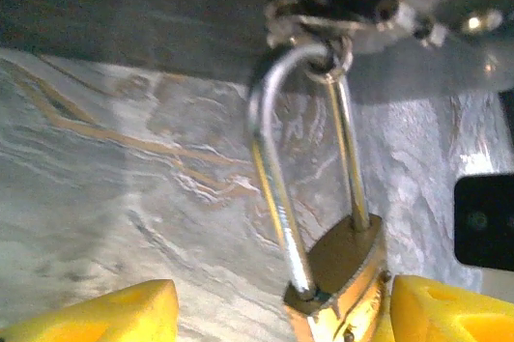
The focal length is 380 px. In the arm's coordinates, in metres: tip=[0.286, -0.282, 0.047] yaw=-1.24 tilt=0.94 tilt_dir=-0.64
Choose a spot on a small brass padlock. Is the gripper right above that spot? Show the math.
Small brass padlock: pixel (341, 299)
Spot straight below the gripper: (205, 275)
Error right in the picture ≈ -0.001 m
Error up in the picture ≈ 0.004 m
Picture right, in the arm's axes = (cos(yaw), sin(yaw)) = (cos(-1.24), sin(-1.24)) = (0.325, -0.946)
Picture up, in the arm's axes = (-sin(yaw), cos(yaw)) = (0.946, 0.325)
Move = error right * picture right + error up * picture up = -0.001 * (0.325, -0.946) + 0.004 * (0.946, 0.325) = (0.003, 0.002) m
Target = tip + move = (0.286, -0.282) + (0.003, 0.002) = (0.289, -0.280) m
Length of the move = sqrt(0.003^2 + 0.002^2) = 0.004 m
Lined up (within 0.02 m)? 0.004 < 0.02, so yes
